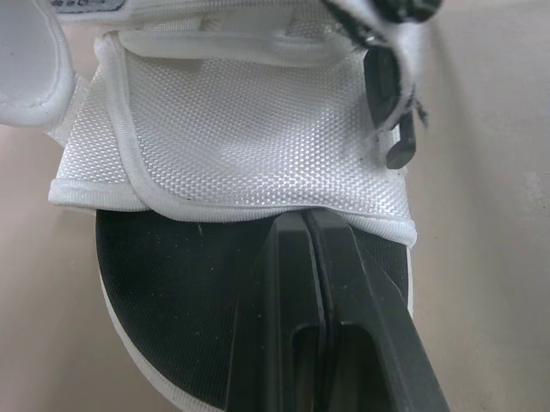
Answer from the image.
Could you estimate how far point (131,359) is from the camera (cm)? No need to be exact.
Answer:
Depth: 9 cm.
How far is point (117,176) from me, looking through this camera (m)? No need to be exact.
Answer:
Close to 0.10 m.
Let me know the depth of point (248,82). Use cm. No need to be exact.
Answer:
Approximately 11 cm.
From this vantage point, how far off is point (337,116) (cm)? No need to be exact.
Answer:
About 10 cm.
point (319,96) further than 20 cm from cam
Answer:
No.
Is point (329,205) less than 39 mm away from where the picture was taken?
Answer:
No.
